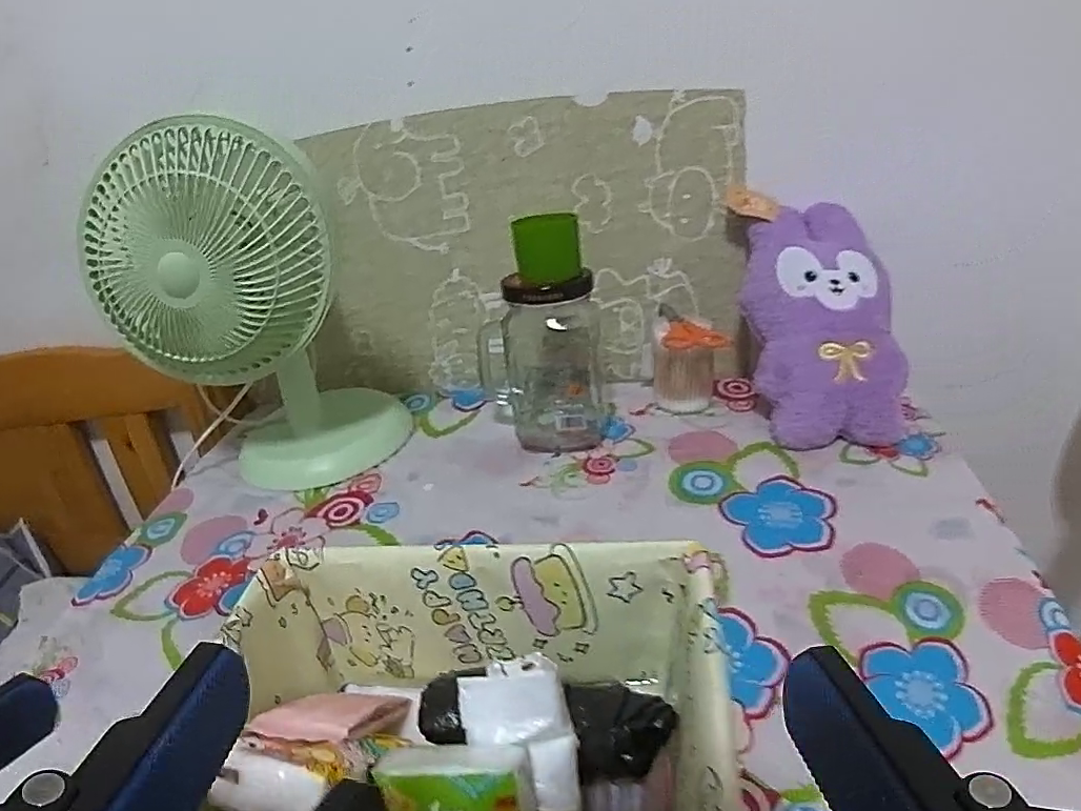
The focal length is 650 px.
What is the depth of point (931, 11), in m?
0.40
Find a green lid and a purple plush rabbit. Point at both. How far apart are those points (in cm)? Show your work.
Green lid: pixel (546, 241), depth: about 46.1 cm
Purple plush rabbit: pixel (832, 369), depth: about 46.1 cm
Gap in the image plane: about 24.3 cm
Depth gap = 46.1 - 46.1 = 0.0 cm
Distance = sqrt(gap in the image plane^2 + depth gap^2) = sqrt(24.3^2 + 0.0^2) = 24.3 cm
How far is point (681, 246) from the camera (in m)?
0.57
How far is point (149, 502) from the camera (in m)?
0.79
